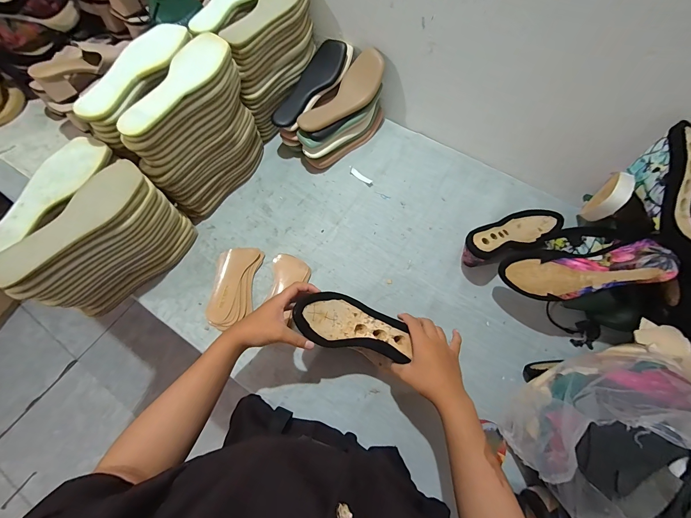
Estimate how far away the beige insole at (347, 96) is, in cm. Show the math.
Opposite edges: (380, 53), (305, 131)
Physical span ~ 23.5 cm
Span in the image = sqrt((380 - 305)**2 + (131 - 53)**2) = 108 px
Focal length ~ 310 px
Depth = focal length * physical span / span in the image = 310 * 23.5 / 108 = 67.5 cm
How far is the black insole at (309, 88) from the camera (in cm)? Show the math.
Opposite edges: (344, 41), (284, 128)
Physical span ~ 23.4 cm
Span in the image = sqrt((344 - 284)**2 + (128 - 41)**2) = 106 px
Depth = focal length * physical span / span in the image = 310 * 23.4 / 106 = 68.4 cm
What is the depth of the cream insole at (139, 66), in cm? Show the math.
Opposite edges: (75, 114), (183, 26)
Physical span ~ 23.2 cm
Span in the image = sqrt((183 - 75)**2 + (114 - 26)**2) = 139 px
Depth = focal length * physical span / span in the image = 310 * 23.2 / 139 = 51.7 cm
